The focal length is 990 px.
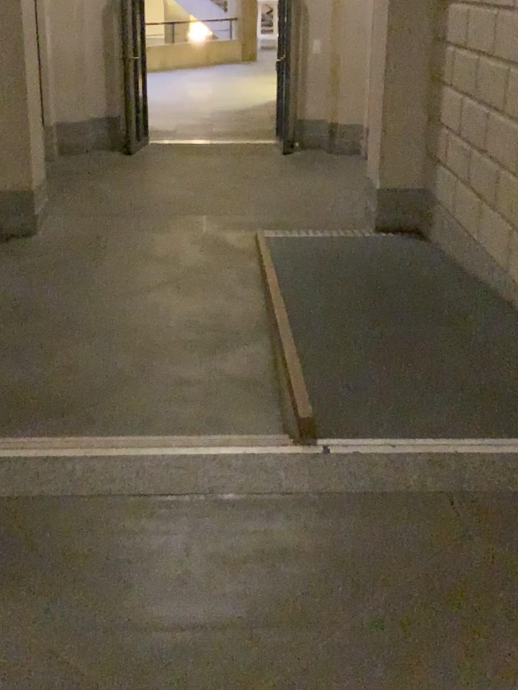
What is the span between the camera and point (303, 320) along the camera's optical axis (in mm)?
4894

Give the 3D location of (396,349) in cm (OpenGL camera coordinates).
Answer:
(62, -2, -453)

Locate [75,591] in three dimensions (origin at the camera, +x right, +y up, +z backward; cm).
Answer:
(-48, -64, -266)

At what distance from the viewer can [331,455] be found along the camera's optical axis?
3.38m

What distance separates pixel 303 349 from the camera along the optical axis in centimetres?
444

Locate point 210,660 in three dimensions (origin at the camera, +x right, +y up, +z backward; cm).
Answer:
(-11, -74, -241)

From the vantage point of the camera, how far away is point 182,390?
476 cm

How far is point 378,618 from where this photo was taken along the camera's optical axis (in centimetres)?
257

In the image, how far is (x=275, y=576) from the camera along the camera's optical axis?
273 cm

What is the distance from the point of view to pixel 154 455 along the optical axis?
3340mm

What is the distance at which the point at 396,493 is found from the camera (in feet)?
10.4

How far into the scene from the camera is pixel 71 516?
2996mm
